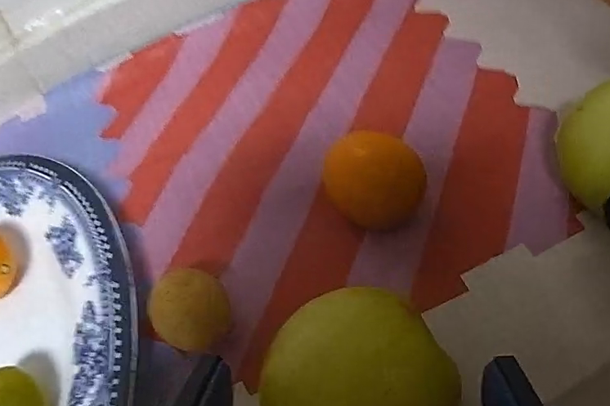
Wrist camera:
Compared with the orange at pixel [375, 178], does the big yellow-green fruit at pixel [359, 385] need the focus ring turned more toward minimum focus?
Yes.
With y pointing up, when moving the mouse from the orange at pixel [375, 178] to the big yellow-green fruit at pixel [359, 385], is the vertical offset positive or negative?
Negative.
If a hook dragged the plate at pixel [101, 327] horizontally until it reached the nearer side edge of the picture, would it move left or right?
Left.
